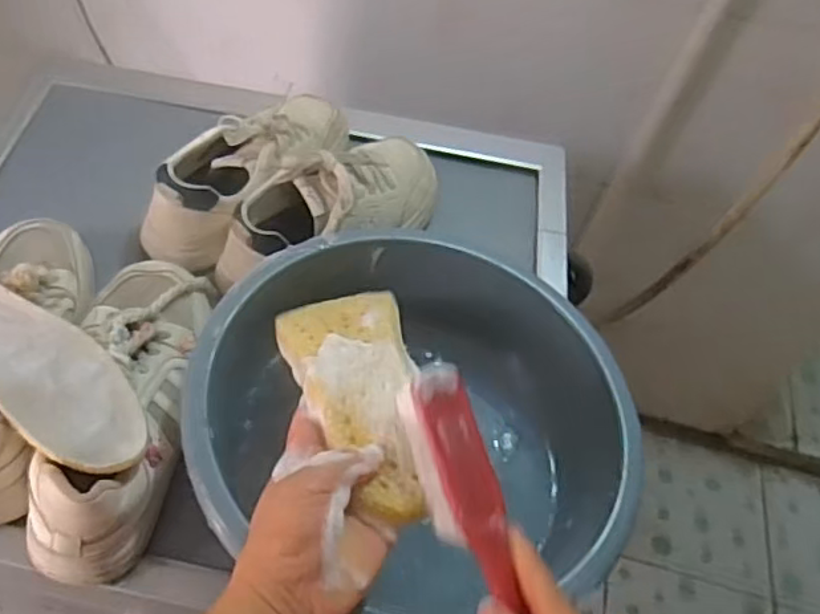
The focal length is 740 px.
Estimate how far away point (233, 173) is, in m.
0.65
